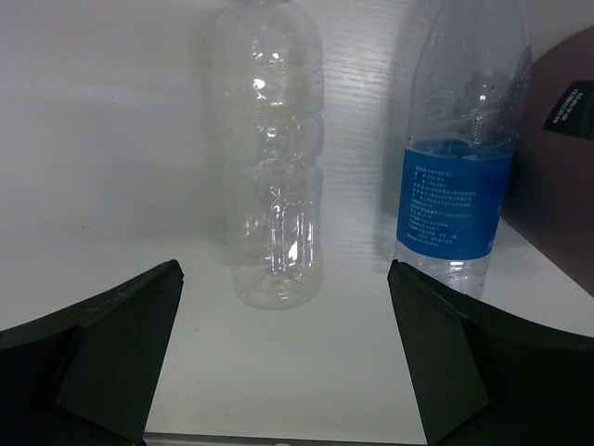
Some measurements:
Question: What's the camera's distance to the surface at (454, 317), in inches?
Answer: 4 inches.

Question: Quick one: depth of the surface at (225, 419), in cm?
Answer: 36 centimeters.

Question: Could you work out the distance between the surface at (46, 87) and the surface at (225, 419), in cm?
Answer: 32 centimeters.

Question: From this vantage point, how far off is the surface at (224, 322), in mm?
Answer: 313 millimeters.

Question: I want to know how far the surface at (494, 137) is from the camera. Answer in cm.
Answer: 20 centimeters.

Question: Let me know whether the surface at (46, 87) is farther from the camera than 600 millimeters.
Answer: No.

